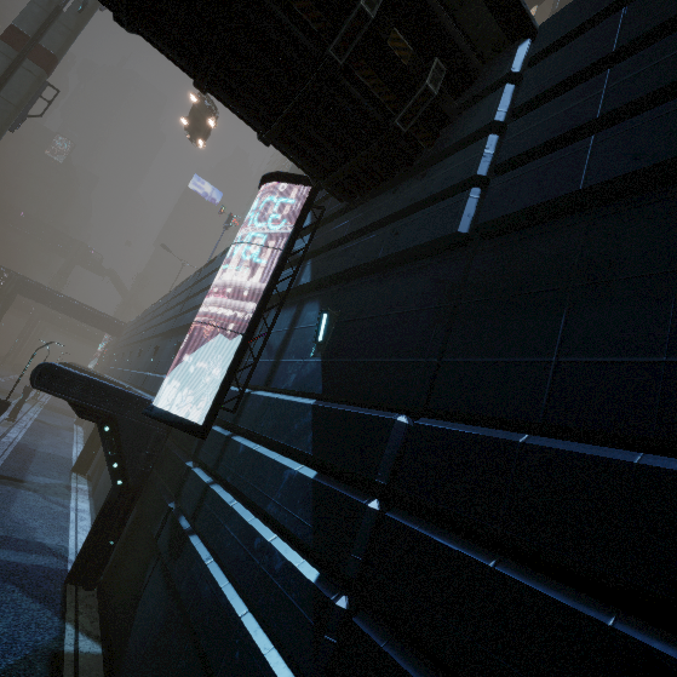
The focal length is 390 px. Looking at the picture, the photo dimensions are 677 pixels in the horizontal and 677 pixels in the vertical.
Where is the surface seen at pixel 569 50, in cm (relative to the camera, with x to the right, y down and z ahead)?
(283, -352, 493)

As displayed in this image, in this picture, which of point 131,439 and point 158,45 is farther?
point 131,439

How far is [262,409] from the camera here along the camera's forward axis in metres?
6.95

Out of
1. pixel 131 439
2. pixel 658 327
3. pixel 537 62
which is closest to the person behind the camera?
pixel 658 327

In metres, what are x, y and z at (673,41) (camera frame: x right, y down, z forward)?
(3.12, -2.76, 3.77)

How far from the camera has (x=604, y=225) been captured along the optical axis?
364 cm

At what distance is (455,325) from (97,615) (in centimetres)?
1053

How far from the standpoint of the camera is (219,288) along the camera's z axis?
48.5ft

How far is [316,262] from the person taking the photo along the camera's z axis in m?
8.23

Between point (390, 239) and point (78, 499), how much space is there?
1729 centimetres

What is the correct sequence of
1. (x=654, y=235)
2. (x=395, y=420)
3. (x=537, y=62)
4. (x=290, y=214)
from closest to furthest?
(x=654, y=235) < (x=395, y=420) < (x=537, y=62) < (x=290, y=214)

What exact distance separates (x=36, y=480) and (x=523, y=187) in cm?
2060

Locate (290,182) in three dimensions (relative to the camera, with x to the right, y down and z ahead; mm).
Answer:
(-1216, -3855, 9744)

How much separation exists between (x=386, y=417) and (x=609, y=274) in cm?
249

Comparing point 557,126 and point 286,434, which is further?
point 286,434

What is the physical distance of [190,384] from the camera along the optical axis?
9.97m

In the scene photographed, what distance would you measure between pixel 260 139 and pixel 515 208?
516 centimetres

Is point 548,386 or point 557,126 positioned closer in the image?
point 548,386

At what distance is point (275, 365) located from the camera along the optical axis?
26.1ft

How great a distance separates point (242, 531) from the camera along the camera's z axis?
5560 mm

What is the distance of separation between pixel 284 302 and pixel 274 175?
142 inches

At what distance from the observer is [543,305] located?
3738 mm

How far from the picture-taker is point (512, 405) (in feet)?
11.4
